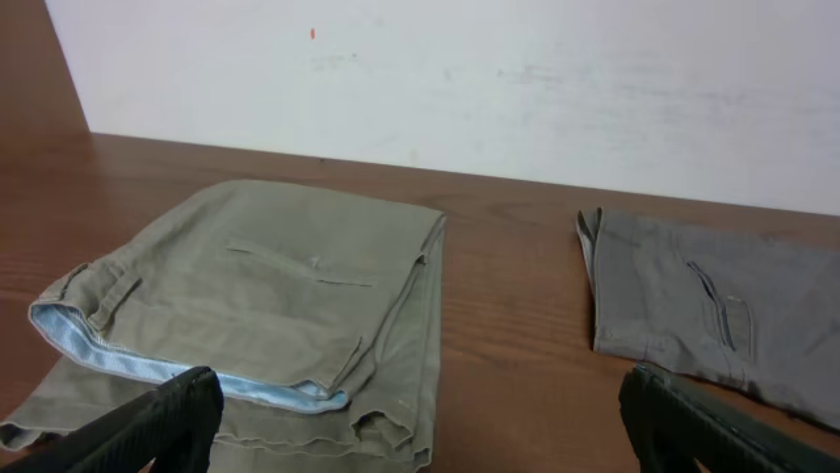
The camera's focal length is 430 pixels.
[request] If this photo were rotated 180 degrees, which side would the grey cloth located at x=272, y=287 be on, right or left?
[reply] Right
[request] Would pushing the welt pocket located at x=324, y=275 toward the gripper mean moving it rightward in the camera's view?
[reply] Yes
